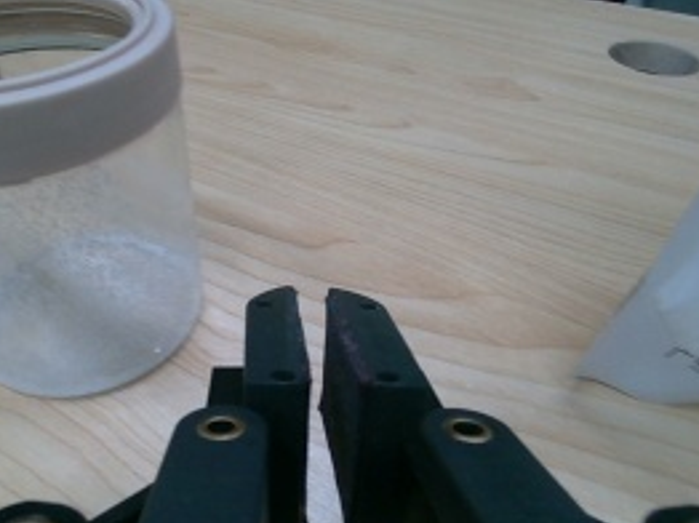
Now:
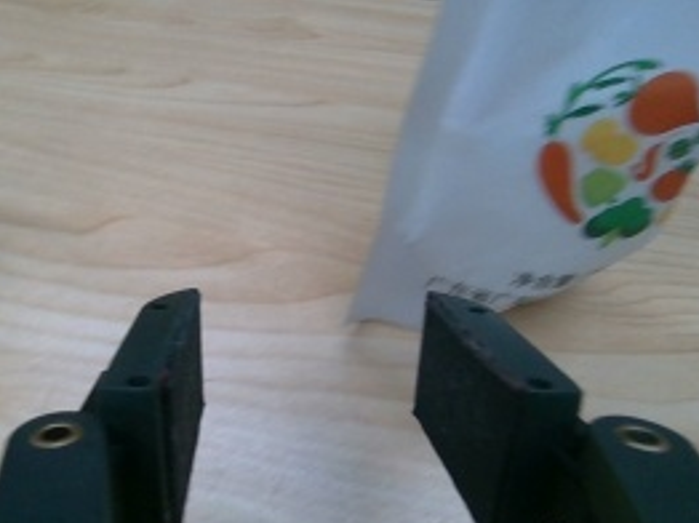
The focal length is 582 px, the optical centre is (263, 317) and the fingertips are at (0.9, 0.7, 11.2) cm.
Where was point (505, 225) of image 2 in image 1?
out of view
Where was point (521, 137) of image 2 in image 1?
out of view
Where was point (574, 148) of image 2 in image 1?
out of view
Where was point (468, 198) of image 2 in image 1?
out of view
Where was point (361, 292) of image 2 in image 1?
[592, 350]
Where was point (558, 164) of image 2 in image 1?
out of view
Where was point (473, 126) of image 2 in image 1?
out of view
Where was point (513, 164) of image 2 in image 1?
out of view
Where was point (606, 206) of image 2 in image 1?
out of view
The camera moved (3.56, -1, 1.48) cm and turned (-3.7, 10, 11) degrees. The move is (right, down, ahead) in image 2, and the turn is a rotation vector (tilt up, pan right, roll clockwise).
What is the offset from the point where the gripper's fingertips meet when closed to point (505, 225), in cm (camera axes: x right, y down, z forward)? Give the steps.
In image 1: out of view, so can't triangulate
Depth by eye ≈ 13.6 cm
Right of the camera = (x − centre x) × depth / focal length = (505 − 263) × 13.6 / 582 = 5.7 cm
Down from the camera = (y − centre y) × depth / focal length = (225 − 317) × 13.6 / 582 = -2.1 cm
Offset = (right, down, depth) − fingertips = (5.7, -2.1, 13.6) − (0.9, 0.7, 11.2) = (4.8, -2.8, 2.4) cm
Is that point where the fingertips would close? no
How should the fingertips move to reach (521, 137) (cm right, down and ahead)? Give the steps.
In image 1: out of view, so can't triangulate
Depth by eye ≈ 12.2 cm
Right of the camera = (x − centre x) × depth / focal length = (521 − 263) × 12.2 / 582 = 5.4 cm
Down from the camera = (y − centre y) × depth / focal length = (137 − 317) × 12.2 / 582 = -3.8 cm
Offset = (right, down, depth) − fingertips = (5.4, -3.8, 12.2) − (0.9, 0.7, 11.2) = (4.5, -4.5, 1.0) cm
Is that point where the fingertips would close? no
